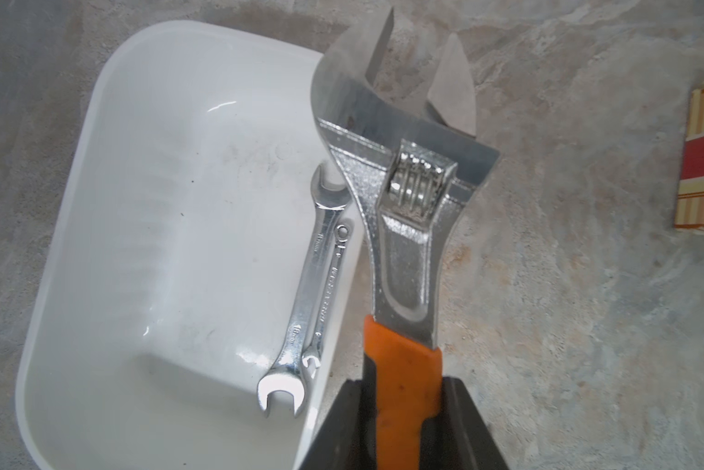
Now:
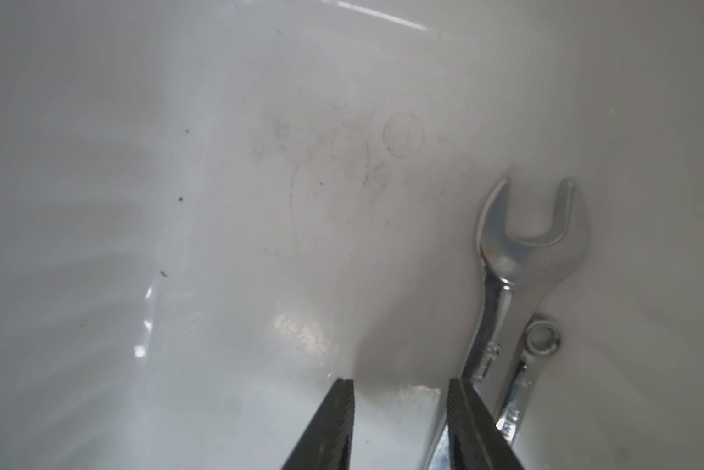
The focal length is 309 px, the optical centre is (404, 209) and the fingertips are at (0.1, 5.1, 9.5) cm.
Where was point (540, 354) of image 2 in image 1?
[344, 241]
